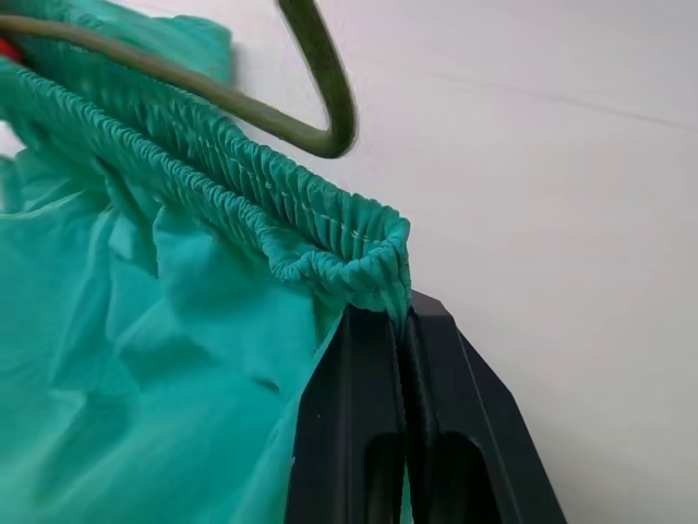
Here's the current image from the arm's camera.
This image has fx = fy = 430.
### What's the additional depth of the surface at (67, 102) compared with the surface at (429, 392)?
Something like 76 mm.

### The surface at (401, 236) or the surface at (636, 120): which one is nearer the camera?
Pretty sure it's the surface at (401, 236).

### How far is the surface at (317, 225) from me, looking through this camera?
Estimated at 90 mm.

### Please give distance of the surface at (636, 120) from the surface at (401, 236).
Somewhere around 266 mm.

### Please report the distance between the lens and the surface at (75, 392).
Roughly 156 mm from the viewpoint.

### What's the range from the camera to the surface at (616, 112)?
Depth: 270 mm.

